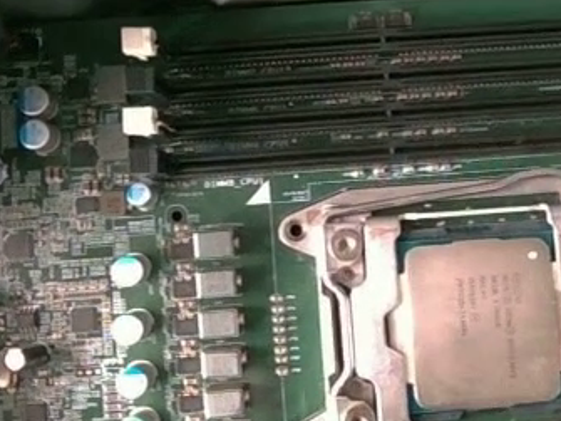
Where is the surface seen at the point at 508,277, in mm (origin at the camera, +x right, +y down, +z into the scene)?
(59, 17, 169)

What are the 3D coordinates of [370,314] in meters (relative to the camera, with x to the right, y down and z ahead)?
(0.024, 0.027, 0.172)

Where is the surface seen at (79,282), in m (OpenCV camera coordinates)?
(-0.054, 0.019, 0.183)

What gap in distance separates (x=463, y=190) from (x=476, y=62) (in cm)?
3.6

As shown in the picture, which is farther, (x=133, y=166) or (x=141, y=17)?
(x=141, y=17)

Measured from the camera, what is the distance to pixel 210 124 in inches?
7.14

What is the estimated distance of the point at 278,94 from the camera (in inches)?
7.14

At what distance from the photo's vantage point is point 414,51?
180 millimetres

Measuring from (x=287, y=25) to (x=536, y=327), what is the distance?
0.346ft

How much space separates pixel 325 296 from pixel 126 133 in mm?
69

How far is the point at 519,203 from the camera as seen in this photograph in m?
0.176

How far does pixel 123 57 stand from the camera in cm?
18.5

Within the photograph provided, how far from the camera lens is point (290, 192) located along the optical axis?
0.595 feet

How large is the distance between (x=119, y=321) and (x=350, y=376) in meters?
0.061

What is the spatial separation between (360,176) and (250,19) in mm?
54

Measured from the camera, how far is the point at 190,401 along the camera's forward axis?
17.9 cm

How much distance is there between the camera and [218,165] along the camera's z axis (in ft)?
0.596

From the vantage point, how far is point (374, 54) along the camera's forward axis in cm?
18.1
